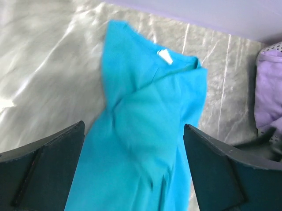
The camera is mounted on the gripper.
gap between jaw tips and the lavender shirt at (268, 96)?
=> 0.432 meters
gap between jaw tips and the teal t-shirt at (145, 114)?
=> 0.118 meters
